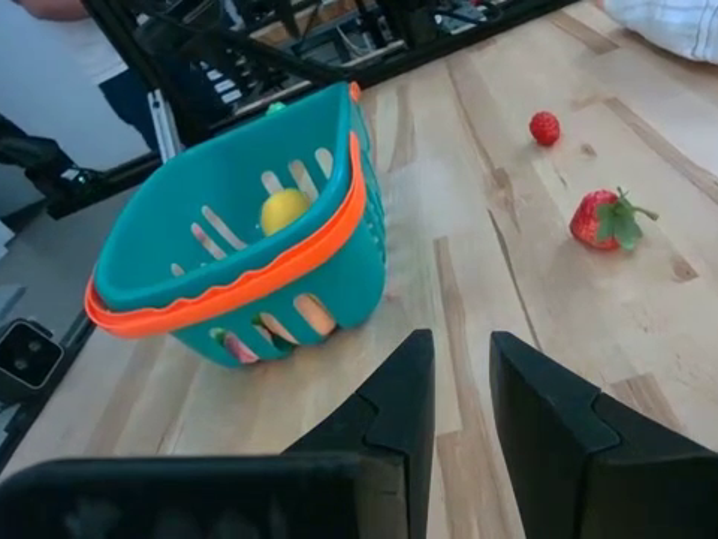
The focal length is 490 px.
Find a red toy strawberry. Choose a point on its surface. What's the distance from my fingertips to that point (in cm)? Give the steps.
Where the fingertips would meet: at (475, 351), depth ≈ 10.9 cm
Red toy strawberry: at (603, 226), depth ≈ 26.7 cm
Forward = object depth - fingertip depth = 26.7 - 10.9 = 15.8 cm
Right of the fingertips ≈ 8.6 cm
Down from the fingertips ≈ -4.1 cm
Total distance = sqrt(forward^2 + right^2 + down^2) = sqrt(15.8^2 + 8.6^2 + (-4.1)^2) = 18.5 cm
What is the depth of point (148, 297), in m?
0.244
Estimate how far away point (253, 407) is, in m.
0.290
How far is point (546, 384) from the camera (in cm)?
7.9
